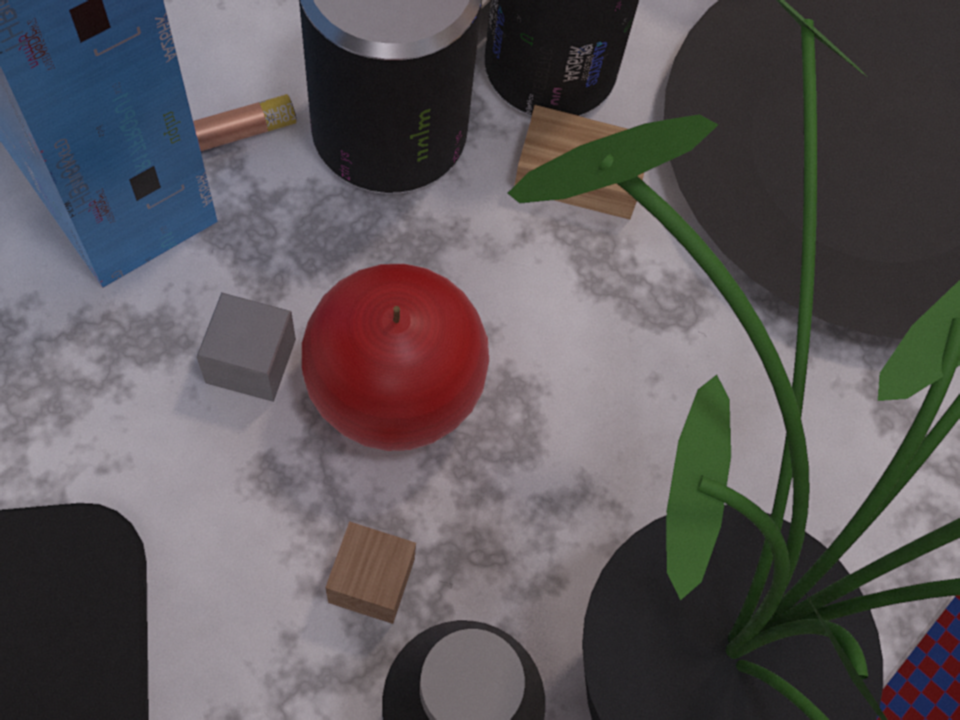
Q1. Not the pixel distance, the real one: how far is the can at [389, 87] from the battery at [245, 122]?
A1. It comes to 4.1 in.

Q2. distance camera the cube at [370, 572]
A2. Around 19.1 in.

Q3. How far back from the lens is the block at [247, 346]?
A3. I'd say 20.3 in.

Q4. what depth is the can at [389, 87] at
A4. About 19.8 in.

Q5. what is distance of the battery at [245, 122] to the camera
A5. Close to 22.8 in.

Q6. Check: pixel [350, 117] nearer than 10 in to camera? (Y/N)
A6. N

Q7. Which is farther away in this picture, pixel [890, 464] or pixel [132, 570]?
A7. Pixel [132, 570] is more distant.

